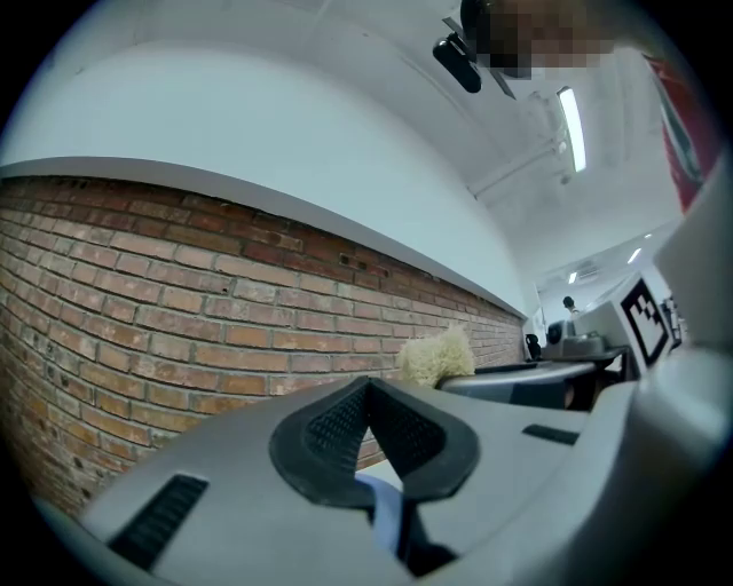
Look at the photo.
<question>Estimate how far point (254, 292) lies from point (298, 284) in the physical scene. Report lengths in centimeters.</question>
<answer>It's about 12.6 centimeters.</answer>
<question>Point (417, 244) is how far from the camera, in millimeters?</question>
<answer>Approximately 669 millimeters.</answer>
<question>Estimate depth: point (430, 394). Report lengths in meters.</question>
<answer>0.082 meters, roughly.</answer>
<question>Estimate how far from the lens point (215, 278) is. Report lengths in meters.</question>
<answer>It's 0.368 meters away.</answer>
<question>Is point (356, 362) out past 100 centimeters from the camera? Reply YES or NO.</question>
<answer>NO</answer>
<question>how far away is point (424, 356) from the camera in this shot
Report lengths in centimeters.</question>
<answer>10.7 centimeters from the camera.</answer>
